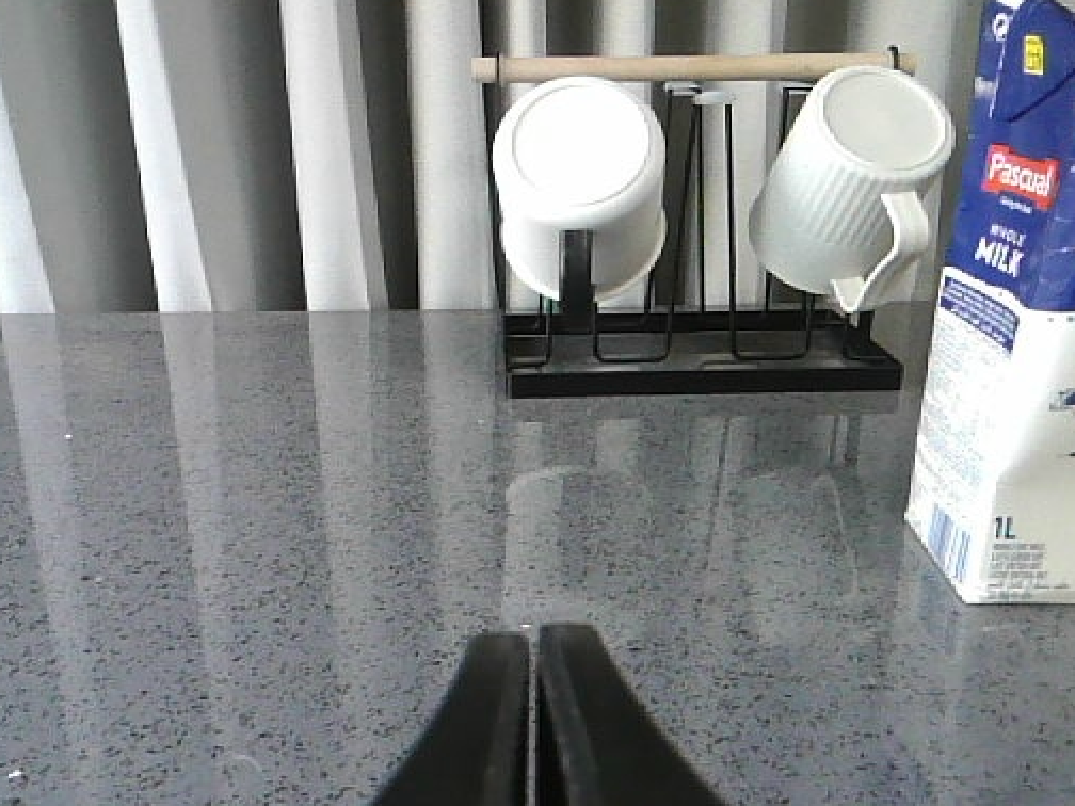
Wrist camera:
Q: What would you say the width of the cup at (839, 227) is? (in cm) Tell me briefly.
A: Looks like 8.6 cm.
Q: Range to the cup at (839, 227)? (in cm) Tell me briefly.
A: Depth: 53.7 cm.
